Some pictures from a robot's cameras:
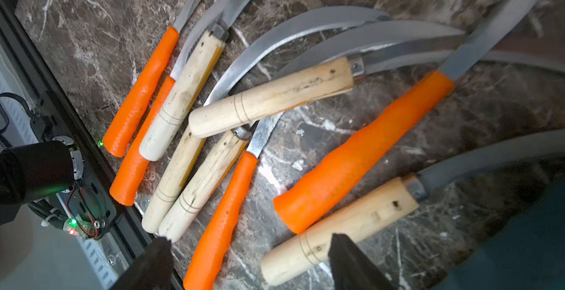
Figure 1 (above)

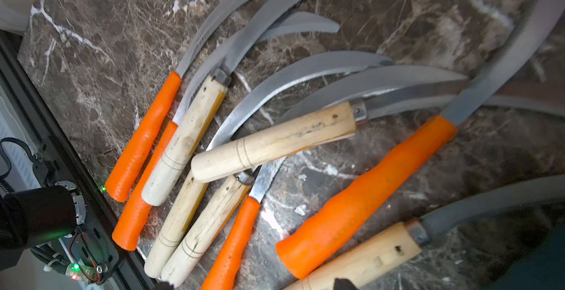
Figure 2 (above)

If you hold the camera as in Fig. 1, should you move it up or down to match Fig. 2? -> up
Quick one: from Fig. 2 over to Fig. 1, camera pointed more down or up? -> down
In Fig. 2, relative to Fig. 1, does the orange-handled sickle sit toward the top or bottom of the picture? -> bottom
